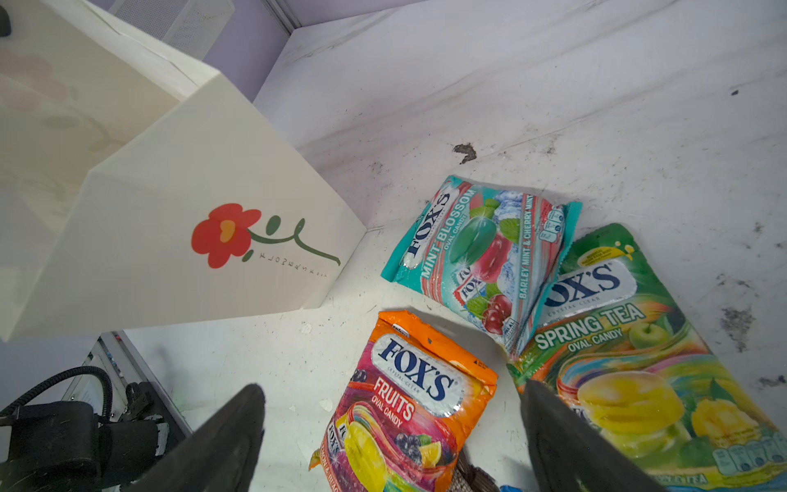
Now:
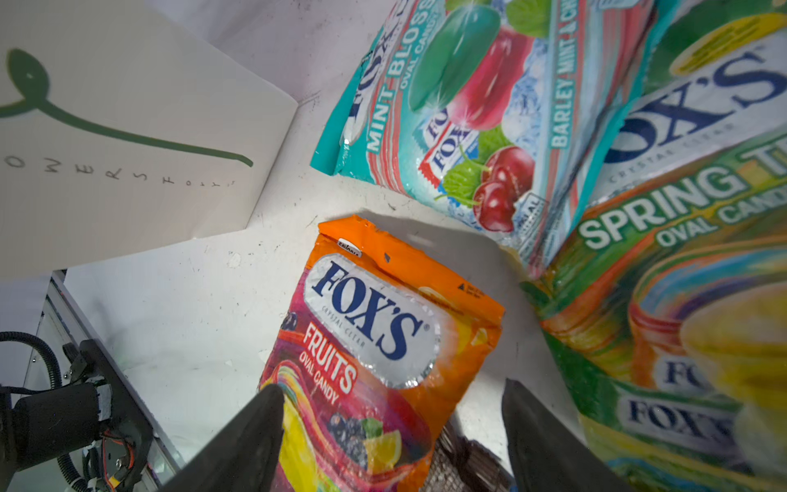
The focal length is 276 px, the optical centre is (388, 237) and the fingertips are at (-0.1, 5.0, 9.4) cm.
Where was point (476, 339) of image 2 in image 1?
[483, 391]
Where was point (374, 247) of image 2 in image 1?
[419, 333]
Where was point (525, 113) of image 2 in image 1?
[507, 280]
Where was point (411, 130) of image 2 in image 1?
[449, 272]
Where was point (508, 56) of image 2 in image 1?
[500, 249]
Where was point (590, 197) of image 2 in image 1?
[539, 322]
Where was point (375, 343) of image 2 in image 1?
[426, 391]
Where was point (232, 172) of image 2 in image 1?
[330, 273]
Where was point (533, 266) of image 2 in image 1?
[512, 355]
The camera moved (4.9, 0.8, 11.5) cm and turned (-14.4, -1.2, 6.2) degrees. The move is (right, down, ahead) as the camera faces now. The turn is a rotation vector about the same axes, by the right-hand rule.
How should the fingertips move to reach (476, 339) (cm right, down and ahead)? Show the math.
Match in image 1: (483, 391)
Lens distortion: small, but non-square pixels can throw off triangulation
Estimated depth ≈ 10.6 cm
Right of the camera ≈ 3.4 cm
Down from the camera ≈ 3.7 cm
From the fingertips = (right, down, depth) - fingertips = (3.4, 3.7, 10.6) - (-0.1, 5.0, 9.4) = (3.5, -1.3, 1.2) cm
Between the fingers? no
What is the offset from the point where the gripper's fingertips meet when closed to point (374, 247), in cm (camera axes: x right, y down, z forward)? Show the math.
Match in image 1: (419, 333)
Lens distortion: small
Without the rotation = (419, 333) rotated by (14.4, 1.2, -6.2) degrees = (429, 256)
Shift in x = 429 - 374 = 55 px
Pixels from centre = 429 - 388 = 41 px
Depth = (focal length * move right - pixels from centre * move ahead) / shift = (276 * 4.9 - 41 * 11.5) / 55 = (1352.4 - 471.5) / 55 = 880.9 / 55 = 16.0 cm
Right of the camera = (x - centre x) * depth / focal length = (374 - 388) * 16.0 / 276 = -0.8 cm
Down from the camera = (y - centre y) * depth / focal length = (247 - 237) * 16.0 / 276 = 0.6 cm
From the fingertips = (right, down, depth) - fingertips = (-0.8, 0.6, 16.0) - (-0.1, 5.0, 9.4) = (-0.7, -4.4, 6.6) cm
Between the fingers? no
